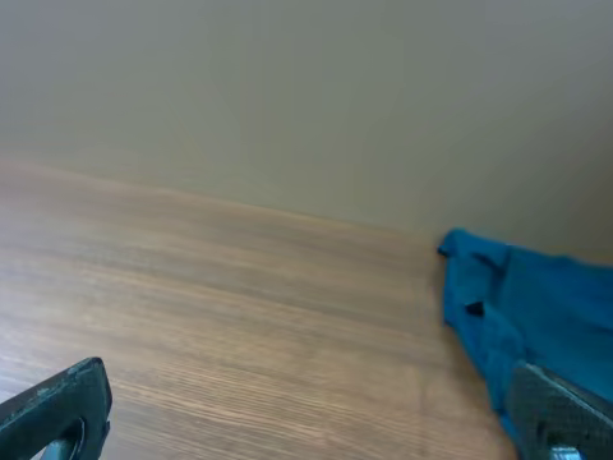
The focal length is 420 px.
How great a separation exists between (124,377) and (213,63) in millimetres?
416

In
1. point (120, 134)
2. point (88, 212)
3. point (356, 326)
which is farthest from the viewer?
point (120, 134)

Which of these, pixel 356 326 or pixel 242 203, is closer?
pixel 356 326

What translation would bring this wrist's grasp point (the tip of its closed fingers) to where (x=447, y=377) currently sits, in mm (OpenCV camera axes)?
(122, 95, 265)

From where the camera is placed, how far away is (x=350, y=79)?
1.778 feet

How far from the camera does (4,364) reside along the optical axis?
31.7 cm

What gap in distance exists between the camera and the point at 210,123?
600 millimetres

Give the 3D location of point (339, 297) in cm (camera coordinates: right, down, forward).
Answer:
(3.6, 7.3, 45.1)

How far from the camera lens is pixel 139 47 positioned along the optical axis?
0.569 metres

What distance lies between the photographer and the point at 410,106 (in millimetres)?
545

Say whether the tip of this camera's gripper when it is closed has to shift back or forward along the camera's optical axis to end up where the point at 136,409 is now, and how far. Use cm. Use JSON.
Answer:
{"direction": "forward", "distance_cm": 20.1}

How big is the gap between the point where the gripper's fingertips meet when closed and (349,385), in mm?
264

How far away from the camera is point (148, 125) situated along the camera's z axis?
2.027 ft

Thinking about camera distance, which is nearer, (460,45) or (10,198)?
(460,45)

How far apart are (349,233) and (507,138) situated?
24.8 cm

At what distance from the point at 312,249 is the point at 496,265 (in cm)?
22.3

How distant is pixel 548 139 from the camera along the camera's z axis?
1.750 feet

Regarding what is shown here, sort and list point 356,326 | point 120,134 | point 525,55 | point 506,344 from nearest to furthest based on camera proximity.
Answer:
point 506,344
point 356,326
point 525,55
point 120,134

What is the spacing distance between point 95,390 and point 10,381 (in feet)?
0.933

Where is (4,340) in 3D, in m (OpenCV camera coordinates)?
(-0.243, 0.089, 0.337)

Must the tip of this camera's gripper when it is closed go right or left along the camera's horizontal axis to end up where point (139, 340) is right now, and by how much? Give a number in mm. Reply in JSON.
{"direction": "left", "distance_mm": 144}

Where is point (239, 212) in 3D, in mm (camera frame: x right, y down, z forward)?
(-97, -25, 610)

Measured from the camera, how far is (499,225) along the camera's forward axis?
0.597 m

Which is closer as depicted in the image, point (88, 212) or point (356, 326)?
point (356, 326)

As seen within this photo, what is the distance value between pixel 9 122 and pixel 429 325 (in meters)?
0.686

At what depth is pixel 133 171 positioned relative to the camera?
0.655 meters

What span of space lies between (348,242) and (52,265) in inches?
13.78
